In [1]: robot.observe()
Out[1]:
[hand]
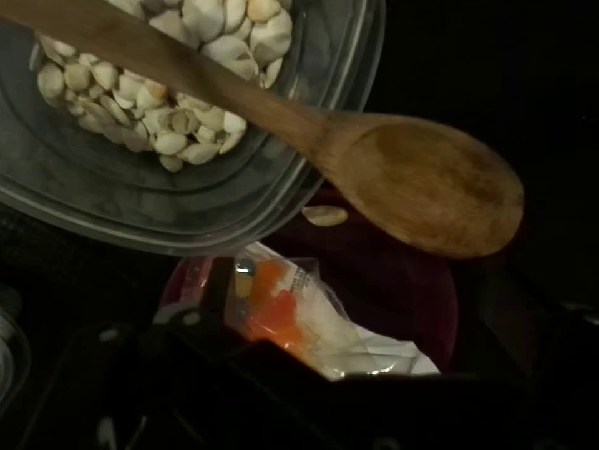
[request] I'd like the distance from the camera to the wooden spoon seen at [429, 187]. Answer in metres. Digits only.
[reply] 0.184
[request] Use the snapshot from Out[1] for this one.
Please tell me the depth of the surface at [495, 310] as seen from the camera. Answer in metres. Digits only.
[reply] 0.154
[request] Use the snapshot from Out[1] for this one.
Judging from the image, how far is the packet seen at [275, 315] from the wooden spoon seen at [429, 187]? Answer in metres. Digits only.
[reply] 0.111
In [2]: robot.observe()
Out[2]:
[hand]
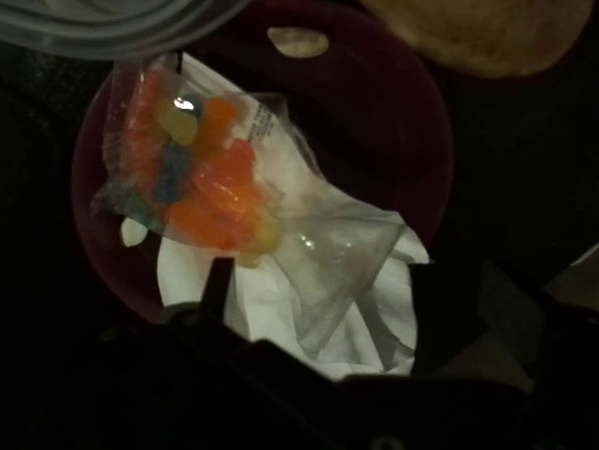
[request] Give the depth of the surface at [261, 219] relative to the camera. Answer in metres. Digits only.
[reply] 0.193
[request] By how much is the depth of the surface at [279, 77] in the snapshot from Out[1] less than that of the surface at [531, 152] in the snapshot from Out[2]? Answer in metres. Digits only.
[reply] 0.039
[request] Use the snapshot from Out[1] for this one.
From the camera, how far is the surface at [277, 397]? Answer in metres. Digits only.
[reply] 0.082
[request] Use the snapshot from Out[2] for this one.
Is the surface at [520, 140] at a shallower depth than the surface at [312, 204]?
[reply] nope
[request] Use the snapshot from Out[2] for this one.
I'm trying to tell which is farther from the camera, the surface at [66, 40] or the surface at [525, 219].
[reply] surface at [525, 219]
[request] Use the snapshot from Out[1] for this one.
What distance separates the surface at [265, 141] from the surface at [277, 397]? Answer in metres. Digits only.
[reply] 0.167
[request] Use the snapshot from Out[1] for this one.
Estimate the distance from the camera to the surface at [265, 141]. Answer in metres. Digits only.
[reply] 0.232
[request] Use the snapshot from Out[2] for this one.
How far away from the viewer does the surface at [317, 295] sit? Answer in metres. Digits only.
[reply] 0.174
